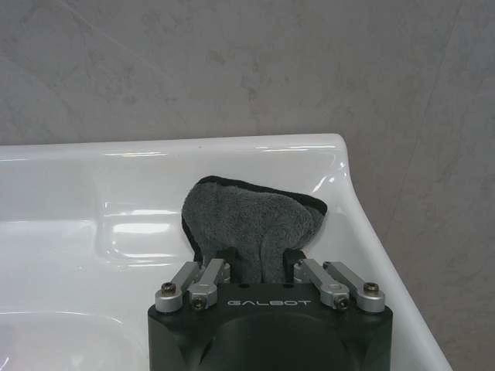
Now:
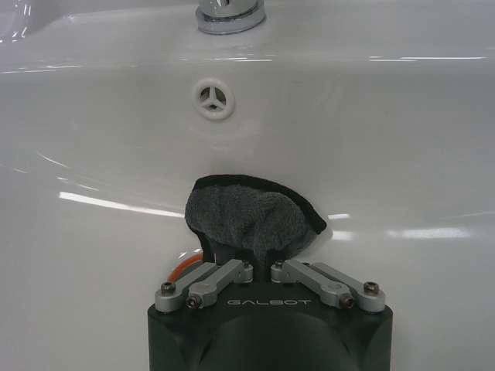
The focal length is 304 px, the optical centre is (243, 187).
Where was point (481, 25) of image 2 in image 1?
[25, 293]
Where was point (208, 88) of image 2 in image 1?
out of view
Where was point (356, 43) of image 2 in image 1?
out of view
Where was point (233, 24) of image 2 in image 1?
out of view
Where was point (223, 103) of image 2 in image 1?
out of view
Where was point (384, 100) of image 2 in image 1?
out of view
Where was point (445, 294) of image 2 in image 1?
out of view
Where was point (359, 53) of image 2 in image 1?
out of view
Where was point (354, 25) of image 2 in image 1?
out of view
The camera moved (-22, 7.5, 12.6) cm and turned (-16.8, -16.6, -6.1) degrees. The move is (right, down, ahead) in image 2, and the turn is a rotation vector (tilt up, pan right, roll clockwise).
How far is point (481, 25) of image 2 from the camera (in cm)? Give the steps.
Same point in image 1: (25, 293)
Lens distortion: small
With the camera's turn undone = (25, 293) rotated by (16.8, 16.6, 6.1) degrees = (140, 177)
Disparity in x = 140 - 481 = -341 px
Pixels from centre = 140 - 243 = -103 px
Depth = (focal length * move right - pixels from centre * move ahead) / disparity = (304 * (-22) - (-103) * 12.6) / (-341) = (-6688 - (-1297.8)) / (-341) = -5390.2 / (-341) = 15.8 cm
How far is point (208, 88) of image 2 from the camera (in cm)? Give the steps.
Same point in image 1: out of view, so can't triangulate
Depth by eye: about 20.0 cm
